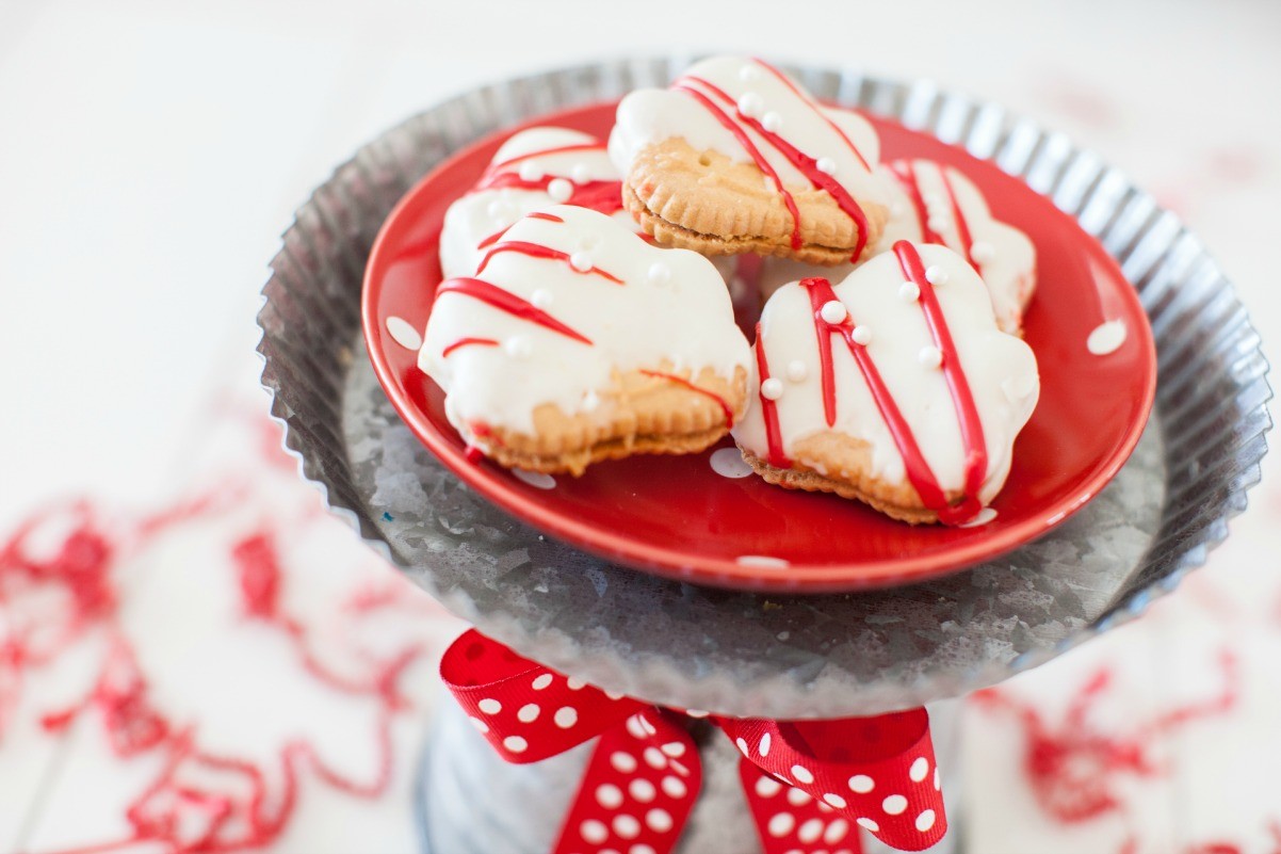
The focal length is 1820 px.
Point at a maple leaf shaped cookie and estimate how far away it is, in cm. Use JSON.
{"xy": [585, 347], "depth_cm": 38.7}
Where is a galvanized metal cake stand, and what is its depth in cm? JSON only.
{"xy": [704, 619], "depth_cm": 41.0}
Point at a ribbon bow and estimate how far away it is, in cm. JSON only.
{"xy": [667, 760], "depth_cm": 45.6}
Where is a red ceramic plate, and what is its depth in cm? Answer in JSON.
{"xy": [753, 508], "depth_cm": 39.9}
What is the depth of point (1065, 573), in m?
0.423
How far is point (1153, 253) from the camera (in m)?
0.505
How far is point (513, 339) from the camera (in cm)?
38.3
